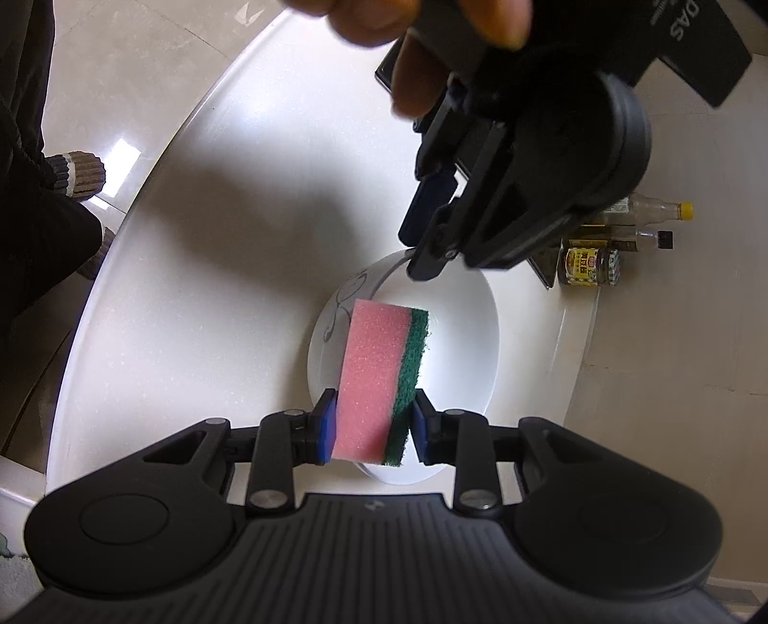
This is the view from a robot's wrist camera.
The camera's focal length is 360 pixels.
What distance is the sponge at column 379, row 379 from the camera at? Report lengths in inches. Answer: 5.2 in.
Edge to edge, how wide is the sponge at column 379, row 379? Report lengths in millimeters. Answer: 28 mm.
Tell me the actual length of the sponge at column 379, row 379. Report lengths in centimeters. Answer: 6.1 cm.
